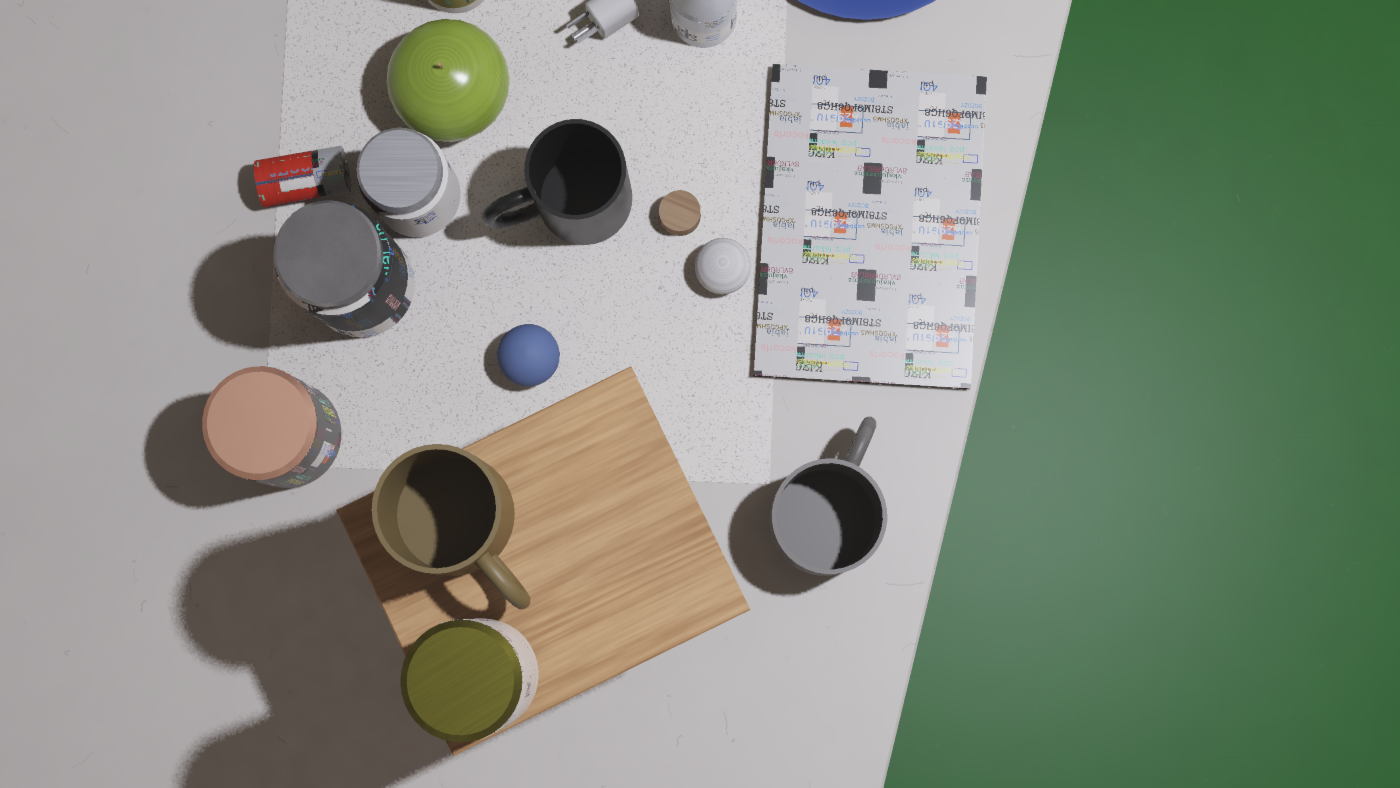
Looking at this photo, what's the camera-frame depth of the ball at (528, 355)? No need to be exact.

1.6 m

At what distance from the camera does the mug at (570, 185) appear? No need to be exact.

1.6 m

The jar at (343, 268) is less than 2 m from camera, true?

Yes

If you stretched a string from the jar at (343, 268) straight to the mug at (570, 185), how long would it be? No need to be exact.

0.2 m

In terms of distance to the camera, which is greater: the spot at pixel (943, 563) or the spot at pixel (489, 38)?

The spot at pixel (943, 563)

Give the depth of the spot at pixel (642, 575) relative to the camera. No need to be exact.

1.4 m

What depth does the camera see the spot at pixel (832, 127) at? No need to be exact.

1.6 m

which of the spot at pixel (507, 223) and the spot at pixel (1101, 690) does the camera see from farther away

The spot at pixel (1101, 690)

